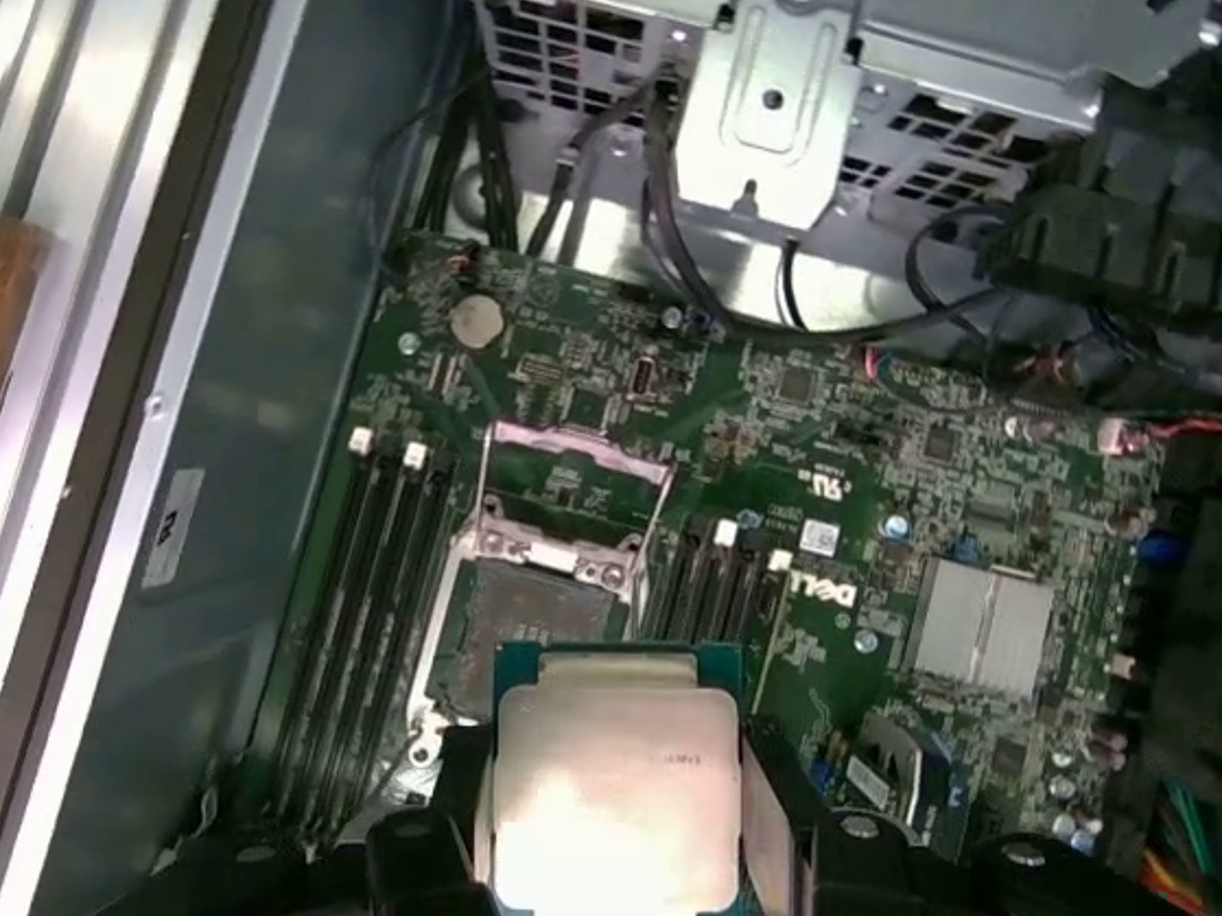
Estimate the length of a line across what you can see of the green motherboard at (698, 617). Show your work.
Physical size ≈ 29.8 cm
Opposite edges: (315, 517), (1091, 721)
Apparent size = √((1091 − 315)² + (721 − 517)²) = 802 px
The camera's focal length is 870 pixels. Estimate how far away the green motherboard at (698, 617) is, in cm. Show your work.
Depth = focal length × physical size / apparent size = 870 × 29.8 / 802 = 32.3 cm
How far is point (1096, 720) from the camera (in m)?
0.32
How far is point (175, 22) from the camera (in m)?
0.36
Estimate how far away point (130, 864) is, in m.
0.25
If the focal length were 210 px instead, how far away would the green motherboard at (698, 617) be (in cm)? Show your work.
Depth = focal length × physical size / apparent size = 210 × 29.8 / 802 = 7.8 cm
